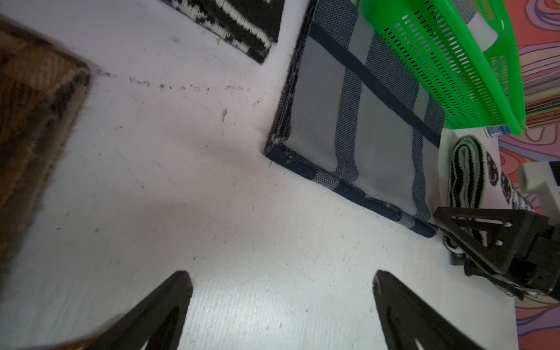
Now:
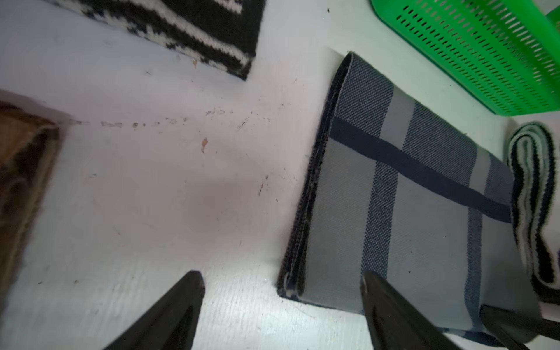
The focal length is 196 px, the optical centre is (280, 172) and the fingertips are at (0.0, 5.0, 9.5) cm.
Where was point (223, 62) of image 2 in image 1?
[249, 42]
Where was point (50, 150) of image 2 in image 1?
[80, 95]
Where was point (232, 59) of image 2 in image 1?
[259, 41]
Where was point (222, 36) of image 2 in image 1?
[253, 18]
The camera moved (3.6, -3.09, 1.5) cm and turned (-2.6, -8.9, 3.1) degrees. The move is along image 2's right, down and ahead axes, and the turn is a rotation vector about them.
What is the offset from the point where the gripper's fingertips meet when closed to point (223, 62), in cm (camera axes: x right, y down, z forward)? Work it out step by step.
Same point in image 1: (249, 42)
Lens distortion: small
Without the rotation = (249, 42) rotated by (2.6, 8.9, -3.1) degrees = (272, 32)
Disparity in x = 272 − 223 = 49 px
Pixels from centre = 272 − 280 = -8 px
Depth = (focal length × move right − pixels from centre × move ahead) / disparity = (196 × 3.6 − (-8) × 1.5) / 49 = (705.6 − (-12)) / 49 = 717.6 / 49 = 14.6 cm
Right of the camera ≈ -4.3 cm
Down from the camera ≈ -7.6 cm
From the fingertips = (right, down, depth) − fingertips = (-4.3, -7.6, 14.6) − (0.0, 5.0, 9.5) = (-4.3, -12.6, 5.1) cm
Between the fingers? no
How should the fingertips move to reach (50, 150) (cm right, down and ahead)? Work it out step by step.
Same point in image 1: (80, 95)
Lens distortion: small
Without the rotation = (80, 95) rotated by (2.6, 8.9, -3.1) degrees = (128, 104)
Disparity in x = 128 − 50 = 78 px
Pixels from centre = 128 − 280 = -152 px
Depth = (focal length × move right − pixels from centre × move ahead) / disparity = (196 × 3.6 − (-152) × 1.5) / 78 = (705.6 − (-228)) / 78 = 933.6 / 78 = 12.0 cm
Right of the camera = (x − centre x) × depth / focal length = (50 − 280) × 12.0 / 196 = -14.1 cm
Down from the camera = (y − centre y) × depth / focal length = (150 − 172) × 12.0 / 196 = -1.3 cm
From the fingertips = (right, down, depth) − fingertips = (-14.1, -1.3, 12.0) − (0.0, 5.0, 9.5) = (-14.1, -6.3, 2.5) cm
Between the fingers? no
